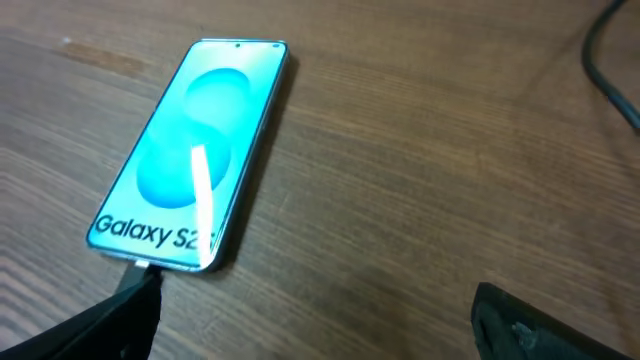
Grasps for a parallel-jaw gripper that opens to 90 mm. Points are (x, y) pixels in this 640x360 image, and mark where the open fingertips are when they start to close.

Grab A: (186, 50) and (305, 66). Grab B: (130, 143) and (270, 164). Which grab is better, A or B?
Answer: B

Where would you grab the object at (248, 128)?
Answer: [[130, 135], [279, 151]]

